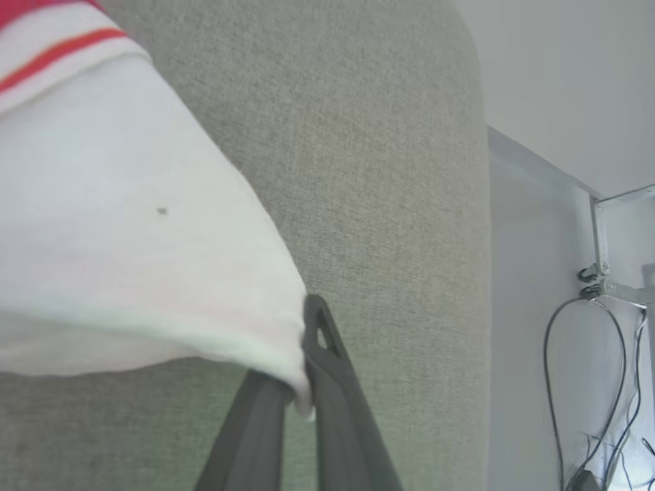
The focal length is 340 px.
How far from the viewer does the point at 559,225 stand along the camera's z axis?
87.2 centimetres

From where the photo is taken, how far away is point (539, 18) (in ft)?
1.522

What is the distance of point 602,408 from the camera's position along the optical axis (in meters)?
0.816

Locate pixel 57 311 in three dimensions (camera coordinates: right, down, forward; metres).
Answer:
(-0.064, 0.016, 0.074)

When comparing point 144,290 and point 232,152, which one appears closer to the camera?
point 144,290

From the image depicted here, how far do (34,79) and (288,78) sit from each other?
9.3cm

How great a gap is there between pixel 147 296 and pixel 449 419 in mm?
148

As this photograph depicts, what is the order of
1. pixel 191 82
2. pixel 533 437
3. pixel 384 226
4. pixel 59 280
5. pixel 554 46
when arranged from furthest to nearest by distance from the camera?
pixel 533 437 → pixel 554 46 → pixel 384 226 → pixel 191 82 → pixel 59 280

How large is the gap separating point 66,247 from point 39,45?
54 mm

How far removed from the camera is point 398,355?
0.494 feet

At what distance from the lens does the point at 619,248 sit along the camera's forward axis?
96.3 cm

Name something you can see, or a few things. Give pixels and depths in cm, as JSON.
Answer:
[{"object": "white sleeve", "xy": [65, 239], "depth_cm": 7.7}]

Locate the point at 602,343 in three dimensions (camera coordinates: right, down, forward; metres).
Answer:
(0.663, 0.237, 0.861)

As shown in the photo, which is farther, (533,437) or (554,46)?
(533,437)

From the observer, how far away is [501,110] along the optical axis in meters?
0.637

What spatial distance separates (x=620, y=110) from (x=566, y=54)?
191mm

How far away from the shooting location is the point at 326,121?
0.495 feet

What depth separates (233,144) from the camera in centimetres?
12.3
